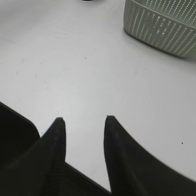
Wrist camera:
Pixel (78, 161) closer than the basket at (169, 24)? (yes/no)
yes
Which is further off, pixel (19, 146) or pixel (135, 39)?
pixel (19, 146)
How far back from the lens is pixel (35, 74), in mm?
around 381 millimeters
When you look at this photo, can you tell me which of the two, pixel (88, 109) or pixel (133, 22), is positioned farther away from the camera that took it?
pixel (133, 22)
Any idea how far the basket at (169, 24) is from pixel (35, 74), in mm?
around 275 millimeters
